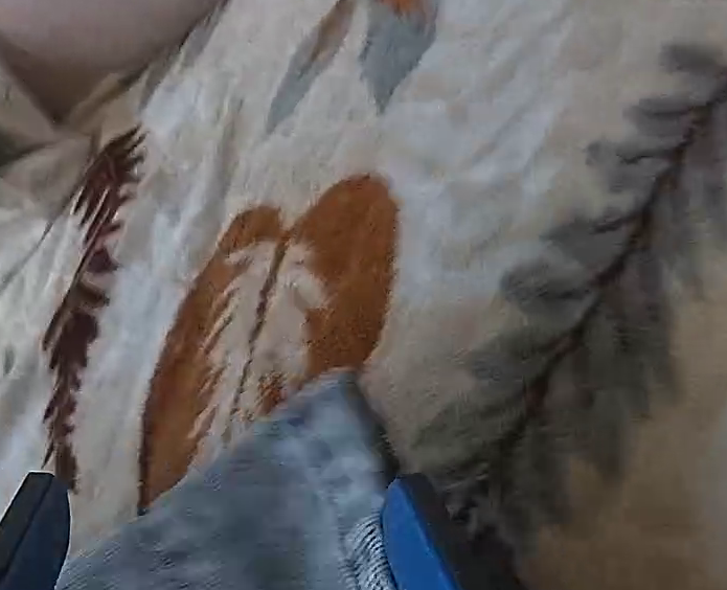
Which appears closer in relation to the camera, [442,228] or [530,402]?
[530,402]

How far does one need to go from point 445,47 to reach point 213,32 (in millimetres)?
192

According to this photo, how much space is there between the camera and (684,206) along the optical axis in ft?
0.54

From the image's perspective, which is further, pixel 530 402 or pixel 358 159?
pixel 358 159

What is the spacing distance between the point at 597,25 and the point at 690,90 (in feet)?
0.15

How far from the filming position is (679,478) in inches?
5.39

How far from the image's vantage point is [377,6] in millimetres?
283

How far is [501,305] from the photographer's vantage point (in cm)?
18.6

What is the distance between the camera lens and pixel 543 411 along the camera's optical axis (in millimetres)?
166

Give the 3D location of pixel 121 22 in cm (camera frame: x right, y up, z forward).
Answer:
(-15.4, 18.7, 38.4)

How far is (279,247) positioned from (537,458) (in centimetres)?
13.3

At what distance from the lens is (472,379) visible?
0.598ft

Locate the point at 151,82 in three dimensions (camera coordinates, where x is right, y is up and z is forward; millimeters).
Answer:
(-137, 145, 399)

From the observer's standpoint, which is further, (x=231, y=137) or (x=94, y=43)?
(x=94, y=43)

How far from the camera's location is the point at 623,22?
198mm

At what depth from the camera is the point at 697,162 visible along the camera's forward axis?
0.17 m

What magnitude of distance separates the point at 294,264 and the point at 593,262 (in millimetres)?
114

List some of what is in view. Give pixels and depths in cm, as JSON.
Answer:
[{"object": "blanket", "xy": [693, 144], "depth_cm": 16.8}]
